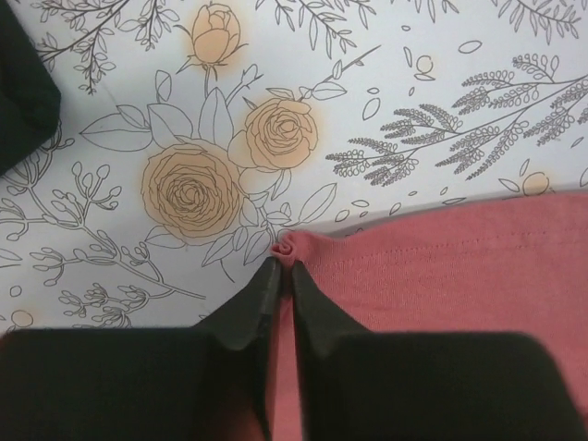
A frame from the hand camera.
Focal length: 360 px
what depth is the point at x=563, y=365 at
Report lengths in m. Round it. 0.17 m.
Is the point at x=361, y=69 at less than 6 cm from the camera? No.
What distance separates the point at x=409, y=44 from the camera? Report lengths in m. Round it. 0.13 m.
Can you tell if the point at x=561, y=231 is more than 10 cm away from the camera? Yes.
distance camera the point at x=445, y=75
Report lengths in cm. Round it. 13 cm.
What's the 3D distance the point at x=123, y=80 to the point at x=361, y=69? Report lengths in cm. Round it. 8 cm.
